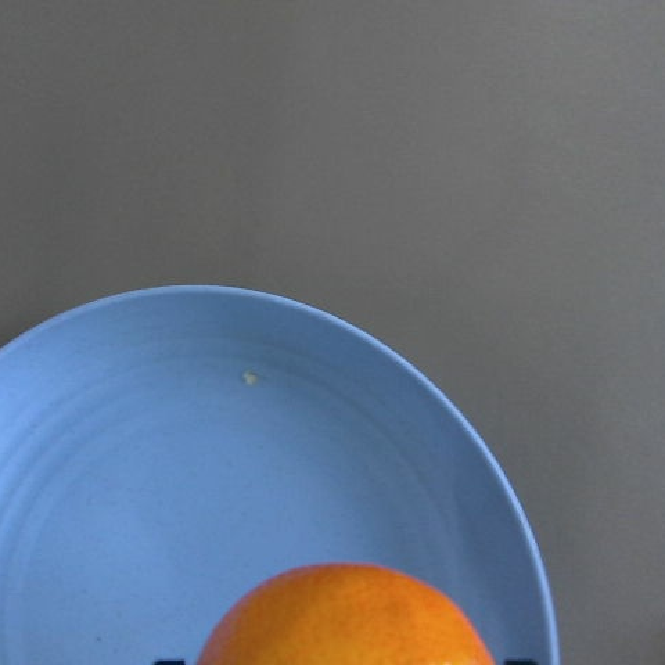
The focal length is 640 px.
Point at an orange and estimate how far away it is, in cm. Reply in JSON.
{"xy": [348, 617], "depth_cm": 13.2}
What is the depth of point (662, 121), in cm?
23.7
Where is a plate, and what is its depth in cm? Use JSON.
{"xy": [119, 473], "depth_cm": 23.9}
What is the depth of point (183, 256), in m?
0.253
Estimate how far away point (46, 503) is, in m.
0.238
